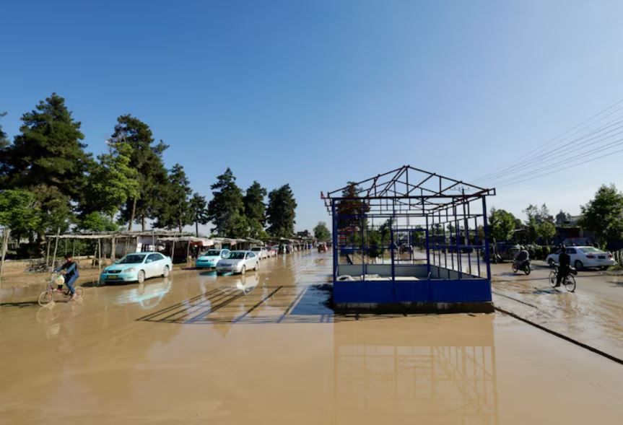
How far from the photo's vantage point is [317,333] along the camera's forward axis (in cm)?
704

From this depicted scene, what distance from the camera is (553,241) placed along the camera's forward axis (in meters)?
38.7

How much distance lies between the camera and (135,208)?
3875 centimetres

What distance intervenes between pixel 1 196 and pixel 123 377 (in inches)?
1030

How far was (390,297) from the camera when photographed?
881cm

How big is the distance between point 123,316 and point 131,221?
31849mm

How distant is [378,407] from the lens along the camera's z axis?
3.92 metres

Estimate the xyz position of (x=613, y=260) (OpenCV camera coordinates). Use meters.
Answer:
(16.82, 2.69, 17.66)

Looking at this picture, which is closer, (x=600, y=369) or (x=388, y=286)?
(x=600, y=369)

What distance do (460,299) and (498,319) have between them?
1.01 metres

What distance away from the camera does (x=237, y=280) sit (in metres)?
17.0

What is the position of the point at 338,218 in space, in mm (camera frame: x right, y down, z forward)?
(911, 192, 10547)

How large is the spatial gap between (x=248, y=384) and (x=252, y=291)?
8793 millimetres

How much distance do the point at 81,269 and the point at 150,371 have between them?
21589 millimetres

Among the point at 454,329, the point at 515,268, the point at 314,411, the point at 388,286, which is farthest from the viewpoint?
the point at 515,268

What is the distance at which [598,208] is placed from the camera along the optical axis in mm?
22672

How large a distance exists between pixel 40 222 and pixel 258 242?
85.9ft

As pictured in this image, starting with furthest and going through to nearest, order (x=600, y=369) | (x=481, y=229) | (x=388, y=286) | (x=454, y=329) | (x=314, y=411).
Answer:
(x=481, y=229), (x=388, y=286), (x=454, y=329), (x=600, y=369), (x=314, y=411)

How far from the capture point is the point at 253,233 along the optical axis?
56.0m

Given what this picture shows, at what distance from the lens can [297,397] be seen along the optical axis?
163 inches

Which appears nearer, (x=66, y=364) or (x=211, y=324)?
(x=66, y=364)

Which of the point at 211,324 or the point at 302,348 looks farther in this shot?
the point at 211,324

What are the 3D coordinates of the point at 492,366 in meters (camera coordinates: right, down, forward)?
(2.90, 2.48, 5.09)
